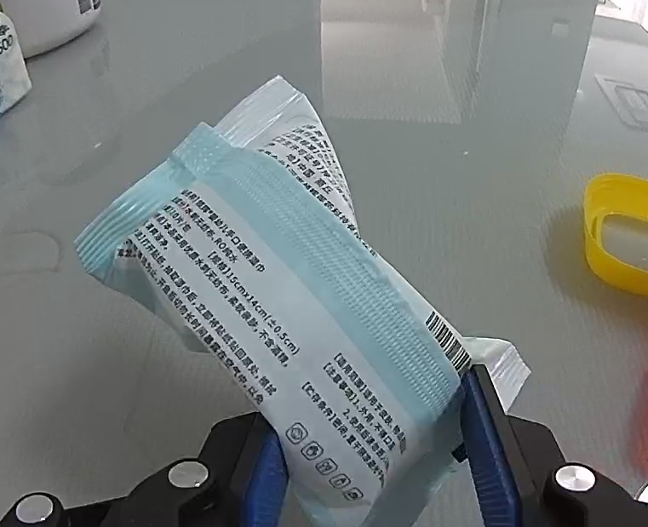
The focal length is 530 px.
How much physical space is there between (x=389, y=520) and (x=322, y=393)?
0.038 meters

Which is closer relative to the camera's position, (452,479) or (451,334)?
(451,334)

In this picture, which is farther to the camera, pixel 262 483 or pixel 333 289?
pixel 333 289

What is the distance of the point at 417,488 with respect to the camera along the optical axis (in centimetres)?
11.0

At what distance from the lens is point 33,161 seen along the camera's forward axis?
0.982 feet

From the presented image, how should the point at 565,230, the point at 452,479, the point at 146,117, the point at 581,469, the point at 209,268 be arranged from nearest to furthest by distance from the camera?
the point at 581,469
the point at 209,268
the point at 452,479
the point at 565,230
the point at 146,117

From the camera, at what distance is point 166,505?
0.072 meters

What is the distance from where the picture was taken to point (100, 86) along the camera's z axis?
0.367 metres

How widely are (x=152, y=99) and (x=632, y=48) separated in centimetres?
43.4

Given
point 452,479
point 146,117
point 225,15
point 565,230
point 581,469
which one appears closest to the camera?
point 581,469

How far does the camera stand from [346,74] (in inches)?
13.99

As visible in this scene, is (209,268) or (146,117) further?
(146,117)

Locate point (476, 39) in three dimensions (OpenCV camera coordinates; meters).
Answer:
(0.127, -0.192, 0.405)

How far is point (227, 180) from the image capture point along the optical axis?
0.361 feet

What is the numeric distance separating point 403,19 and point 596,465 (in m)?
0.413

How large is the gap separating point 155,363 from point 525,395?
0.139m

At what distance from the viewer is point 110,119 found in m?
0.327

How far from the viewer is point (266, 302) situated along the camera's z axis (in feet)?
0.329

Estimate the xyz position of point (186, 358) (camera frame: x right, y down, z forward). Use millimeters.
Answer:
(-53, 37, 194)

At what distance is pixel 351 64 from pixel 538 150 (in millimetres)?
158

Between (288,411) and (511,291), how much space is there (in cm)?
14.3

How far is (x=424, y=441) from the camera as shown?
106mm

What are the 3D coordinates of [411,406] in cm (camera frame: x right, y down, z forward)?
(1.8, 2.9, 10.3)
